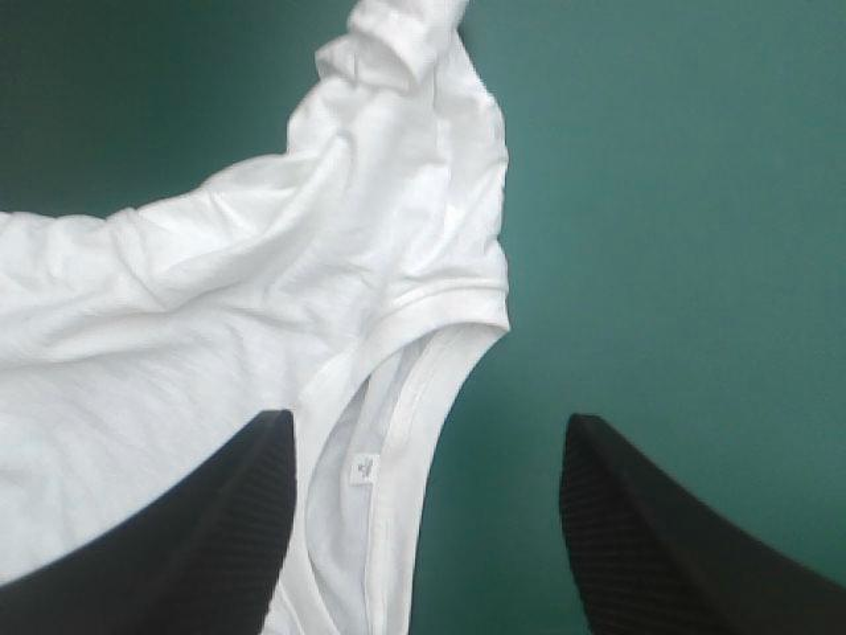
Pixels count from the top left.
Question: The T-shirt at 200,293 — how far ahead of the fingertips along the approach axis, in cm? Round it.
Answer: 22

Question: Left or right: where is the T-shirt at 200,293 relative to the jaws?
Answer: left

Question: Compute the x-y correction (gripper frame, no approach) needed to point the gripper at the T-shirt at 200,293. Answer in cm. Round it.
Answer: left 12 / down 5

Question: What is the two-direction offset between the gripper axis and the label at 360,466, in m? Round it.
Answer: left 0.03 / down 0.13

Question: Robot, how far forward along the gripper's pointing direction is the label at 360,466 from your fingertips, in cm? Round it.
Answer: 18

